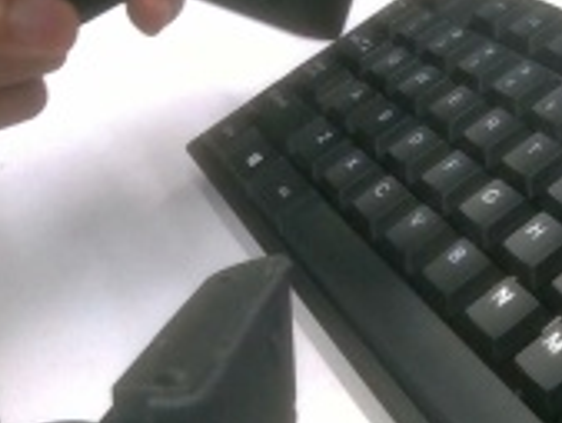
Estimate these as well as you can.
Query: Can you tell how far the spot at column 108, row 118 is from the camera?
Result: Approx. 35.0 cm
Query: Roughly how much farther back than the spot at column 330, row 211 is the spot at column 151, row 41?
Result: Approx. 17.3 cm
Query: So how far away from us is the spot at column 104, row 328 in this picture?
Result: Approx. 25.2 cm
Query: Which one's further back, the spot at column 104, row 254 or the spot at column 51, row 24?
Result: The spot at column 104, row 254
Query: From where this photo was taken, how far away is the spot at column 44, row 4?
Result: Approx. 20.4 cm
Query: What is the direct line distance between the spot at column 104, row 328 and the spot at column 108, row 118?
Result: Approx. 12.8 cm
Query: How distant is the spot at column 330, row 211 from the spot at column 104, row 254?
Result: Approx. 10.2 cm
